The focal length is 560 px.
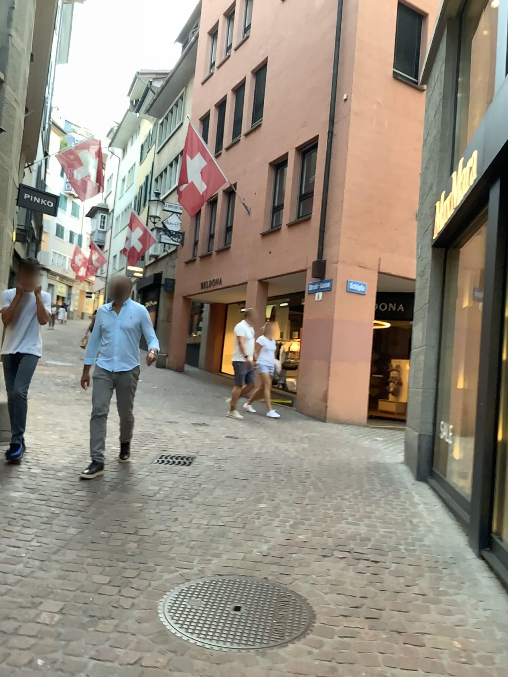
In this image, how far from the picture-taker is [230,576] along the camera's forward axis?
9.84 ft

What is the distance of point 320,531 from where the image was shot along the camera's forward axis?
3826 millimetres

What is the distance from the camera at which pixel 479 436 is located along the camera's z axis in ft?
11.4

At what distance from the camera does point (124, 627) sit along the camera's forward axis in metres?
2.43

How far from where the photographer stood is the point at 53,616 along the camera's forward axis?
2471mm

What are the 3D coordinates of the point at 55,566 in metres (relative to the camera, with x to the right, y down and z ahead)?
(-1.04, 1.24, 2.98)

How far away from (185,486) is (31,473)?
1.25m

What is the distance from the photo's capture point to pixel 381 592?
2922 millimetres

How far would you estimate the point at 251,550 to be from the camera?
11.2 feet

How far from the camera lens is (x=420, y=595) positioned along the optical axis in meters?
2.91

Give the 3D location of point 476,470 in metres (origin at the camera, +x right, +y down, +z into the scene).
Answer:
(1.40, 0.87, 3.53)

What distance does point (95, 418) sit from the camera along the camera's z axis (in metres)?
4.72

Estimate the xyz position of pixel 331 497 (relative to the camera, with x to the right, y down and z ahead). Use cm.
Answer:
(65, 139, 473)

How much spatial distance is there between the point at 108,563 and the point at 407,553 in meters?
1.80

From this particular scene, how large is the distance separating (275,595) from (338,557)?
675mm
